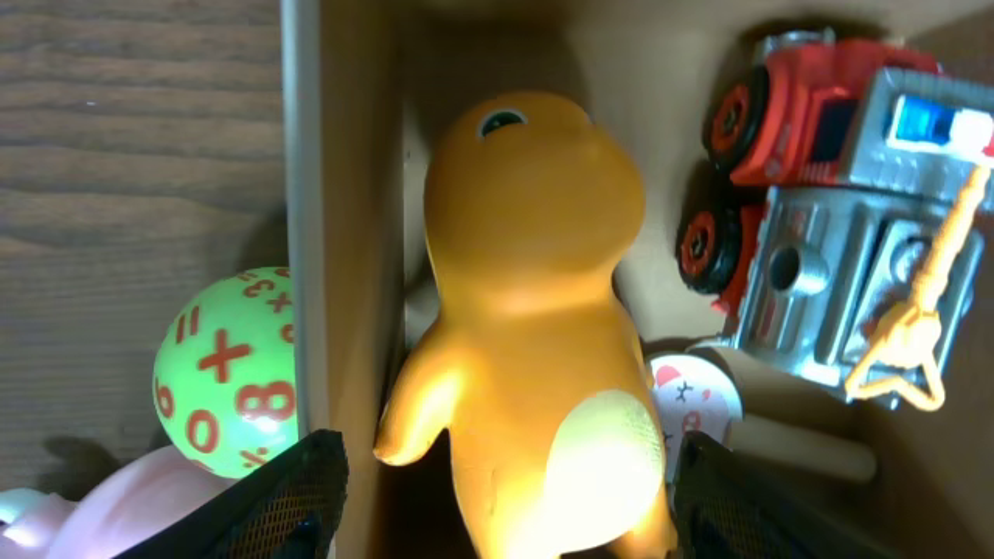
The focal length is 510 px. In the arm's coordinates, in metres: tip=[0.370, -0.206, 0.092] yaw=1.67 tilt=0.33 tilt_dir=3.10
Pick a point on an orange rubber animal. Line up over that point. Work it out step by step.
Orange rubber animal: pixel (536, 295)
Going straight down, the gripper lands at: (491, 402)
Gap right in the image ≈ 0.011 m
Gap up in the image ≈ 0.027 m
Image right, in the arm's axes = (cos(yaw), sin(yaw)) = (cos(1.67), sin(1.67)) = (-0.099, 0.995)
Image up, in the arm's axes = (-sin(yaw), cos(yaw)) = (-0.995, -0.099)
Move = gap right * image right + gap up * image up = 0.011 * (-0.099, 0.995) + 0.027 * (-0.995, -0.099) = (-0.028, 0.008) m
Goal = tip + move = (0.370, -0.206) + (-0.028, 0.008) = (0.342, -0.198) m
Distance to move = sqrt((-0.028)^2 + 0.008^2) = 0.029 m
Lined up already (within 0.02 m)? 0.029 >= 0.02, so no
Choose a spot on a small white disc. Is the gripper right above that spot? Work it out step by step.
Small white disc: pixel (695, 395)
Going straight down, the gripper lands at: (491, 402)
Gap right in the image ≈ 0.082 m
Gap up in the image ≈ -0.022 m
Image right, in the arm's axes = (cos(yaw), sin(yaw)) = (cos(1.67), sin(1.67)) = (-0.099, 0.995)
Image up, in the arm's axes = (-sin(yaw), cos(yaw)) = (-0.995, -0.099)
Move = gap right * image right + gap up * image up = 0.082 * (-0.099, 0.995) + (-0.022) * (-0.995, -0.099) = (0.014, 0.084) m
Goal = tip + move = (0.370, -0.206) + (0.014, 0.084) = (0.384, -0.122) m
Distance to move = sqrt(0.014^2 + 0.084^2) = 0.085 m
Lined up (within 0.02 m)? 0.085 >= 0.02, so no
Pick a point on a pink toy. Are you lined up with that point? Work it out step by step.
Pink toy: pixel (142, 505)
Going straight down, the gripper lands at: (491, 402)
Gap right in the image ≈ -0.112 m
Gap up in the image ≈ -0.048 m
Image right, in the arm's axes = (cos(yaw), sin(yaw)) = (cos(1.67), sin(1.67)) = (-0.099, 0.995)
Image up, in the arm's axes = (-sin(yaw), cos(yaw)) = (-0.995, -0.099)
Move = gap right * image right + gap up * image up = -0.112 * (-0.099, 0.995) + (-0.048) * (-0.995, -0.099) = (0.059, -0.107) m
Goal = tip + move = (0.370, -0.206) + (0.059, -0.107) = (0.429, -0.313) m
Distance to move = sqrt(0.059^2 + (-0.107)^2) = 0.122 m
Lined up (within 0.02 m)? 0.122 >= 0.02, so no
